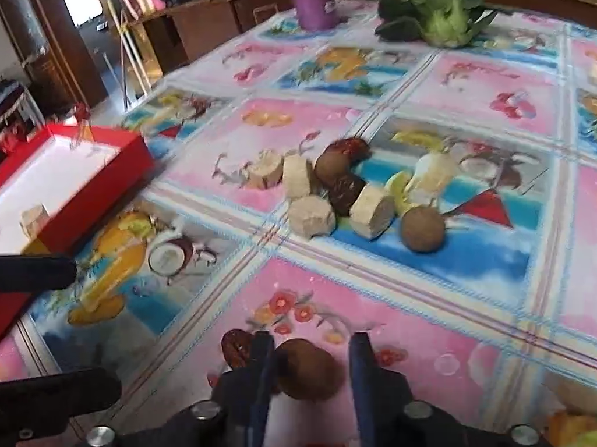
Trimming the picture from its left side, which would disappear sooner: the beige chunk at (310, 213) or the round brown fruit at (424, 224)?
the beige chunk
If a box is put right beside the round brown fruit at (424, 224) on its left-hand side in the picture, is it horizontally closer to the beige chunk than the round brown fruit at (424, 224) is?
yes
